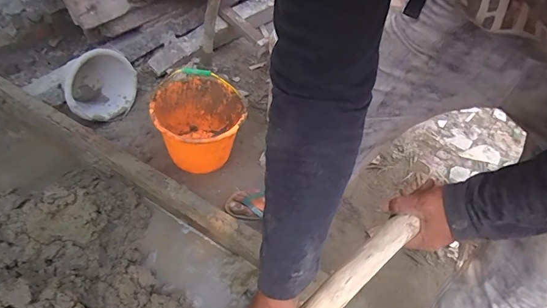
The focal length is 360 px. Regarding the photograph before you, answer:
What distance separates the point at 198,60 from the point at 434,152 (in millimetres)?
1052

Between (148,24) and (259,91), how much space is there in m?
0.58

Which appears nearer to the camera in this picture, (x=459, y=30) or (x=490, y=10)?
(x=490, y=10)

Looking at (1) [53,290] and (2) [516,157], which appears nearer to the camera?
(1) [53,290]

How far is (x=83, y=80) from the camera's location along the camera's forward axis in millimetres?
1381

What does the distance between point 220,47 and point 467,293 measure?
142.2 centimetres

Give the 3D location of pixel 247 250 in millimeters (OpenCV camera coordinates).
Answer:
(-71, 252, 931)

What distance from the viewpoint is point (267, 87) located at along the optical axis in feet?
5.19

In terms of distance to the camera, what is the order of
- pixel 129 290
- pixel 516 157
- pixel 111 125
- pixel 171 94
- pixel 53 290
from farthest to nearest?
pixel 516 157, pixel 111 125, pixel 171 94, pixel 129 290, pixel 53 290

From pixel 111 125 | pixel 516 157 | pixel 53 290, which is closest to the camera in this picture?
pixel 53 290

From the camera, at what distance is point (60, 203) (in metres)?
0.89

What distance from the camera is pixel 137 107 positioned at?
1.40 m

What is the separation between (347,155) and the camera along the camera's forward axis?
39.0 centimetres

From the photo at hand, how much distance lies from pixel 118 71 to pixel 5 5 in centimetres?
58.3

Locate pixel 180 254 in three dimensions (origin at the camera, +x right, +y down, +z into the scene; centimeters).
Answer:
(-25.0, 27.0, 94.7)

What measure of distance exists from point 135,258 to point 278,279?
662mm

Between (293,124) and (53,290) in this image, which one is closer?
(293,124)

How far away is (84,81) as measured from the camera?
1384 mm

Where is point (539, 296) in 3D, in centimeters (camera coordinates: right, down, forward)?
(37.6, 20.2, 52.0)

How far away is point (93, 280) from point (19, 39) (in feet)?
4.14

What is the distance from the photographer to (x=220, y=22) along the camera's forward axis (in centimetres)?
160.5

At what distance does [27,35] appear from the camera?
1.57 meters

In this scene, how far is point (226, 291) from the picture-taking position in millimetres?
887
